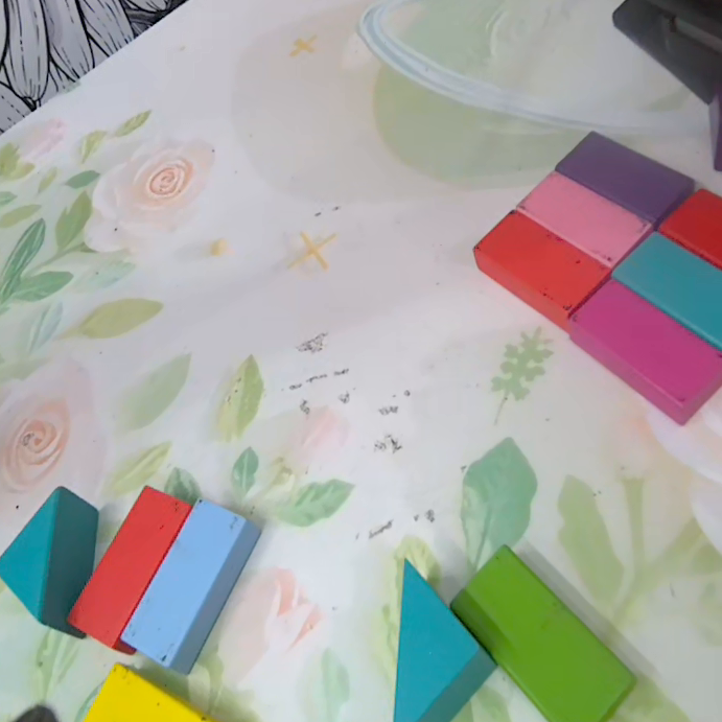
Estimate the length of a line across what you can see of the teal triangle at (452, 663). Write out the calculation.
Physical span ≈ 3.4 cm
Edges: (397, 660), (495, 666)
Span in the image = √((495 - 397)² + (666 - 660)²) = 98 px
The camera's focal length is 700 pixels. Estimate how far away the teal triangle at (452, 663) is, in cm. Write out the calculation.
Distance from the camera = focal length · physical span / span in the image = 700 · 3.4 / 98 = 24.3 cm
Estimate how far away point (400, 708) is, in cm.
22.6
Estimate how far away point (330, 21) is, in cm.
49.8
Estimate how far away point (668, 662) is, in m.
0.237
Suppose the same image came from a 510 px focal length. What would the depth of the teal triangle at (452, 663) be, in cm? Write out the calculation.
Distance from the camera = focal length · physical span / span in the image = 510 · 3.4 / 98 = 17.7 cm
